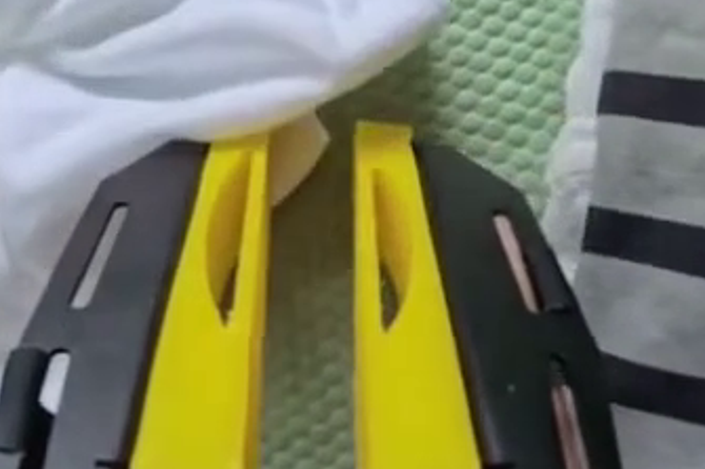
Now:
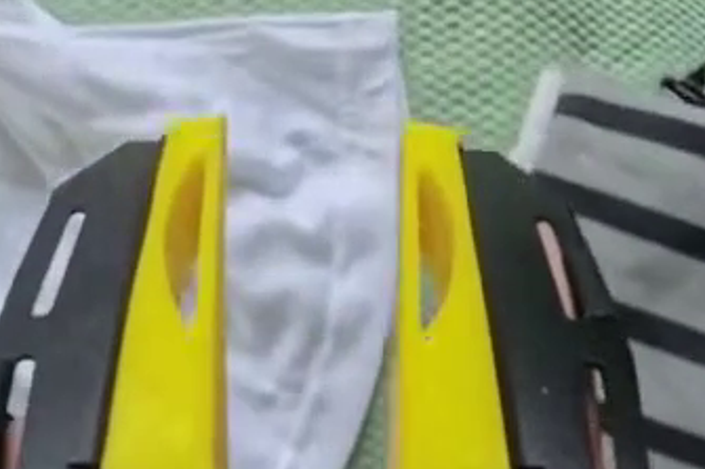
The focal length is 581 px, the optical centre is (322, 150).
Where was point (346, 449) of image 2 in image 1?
out of view
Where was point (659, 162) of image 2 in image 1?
out of view
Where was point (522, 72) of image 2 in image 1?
out of view
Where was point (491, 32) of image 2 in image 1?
out of view
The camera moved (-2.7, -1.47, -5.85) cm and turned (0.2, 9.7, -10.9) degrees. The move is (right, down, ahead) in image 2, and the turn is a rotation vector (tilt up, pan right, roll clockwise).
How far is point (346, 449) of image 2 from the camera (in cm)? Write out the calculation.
Match in image 1: out of view, so can't triangulate
Estimated depth ≈ 20.9 cm
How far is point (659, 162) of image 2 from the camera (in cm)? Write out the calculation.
Match in image 1: out of view, so can't triangulate
Estimated depth ≈ 18.3 cm
